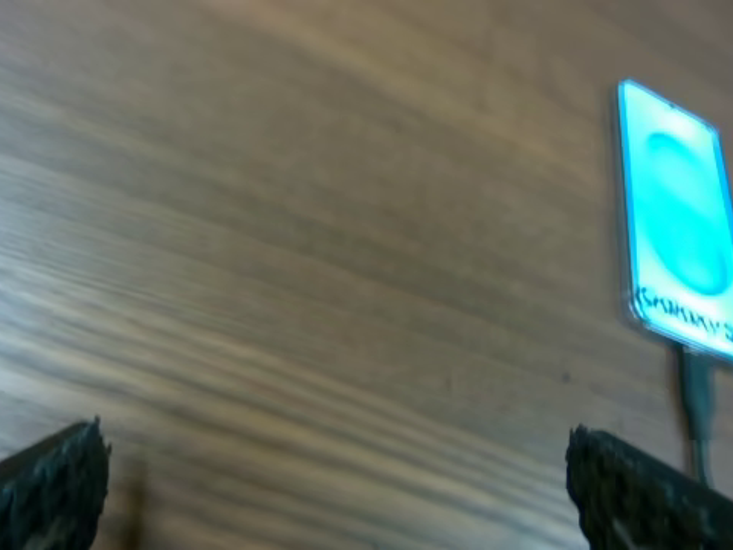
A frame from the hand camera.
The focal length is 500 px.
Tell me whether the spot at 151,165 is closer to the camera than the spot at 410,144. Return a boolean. true
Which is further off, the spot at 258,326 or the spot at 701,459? the spot at 701,459
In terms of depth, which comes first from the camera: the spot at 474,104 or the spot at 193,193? the spot at 193,193
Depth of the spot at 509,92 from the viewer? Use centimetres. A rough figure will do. 23 cm
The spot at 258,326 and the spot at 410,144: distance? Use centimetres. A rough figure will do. 10 cm
